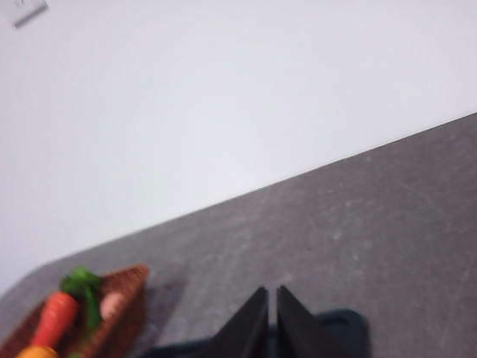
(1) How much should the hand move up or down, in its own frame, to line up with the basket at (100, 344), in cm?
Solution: down by 22 cm
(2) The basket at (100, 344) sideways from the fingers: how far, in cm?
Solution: left by 18 cm
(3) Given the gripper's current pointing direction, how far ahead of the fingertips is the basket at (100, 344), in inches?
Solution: 9 in
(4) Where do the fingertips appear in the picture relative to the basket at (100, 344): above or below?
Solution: above
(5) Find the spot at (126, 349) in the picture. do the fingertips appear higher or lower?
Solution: higher
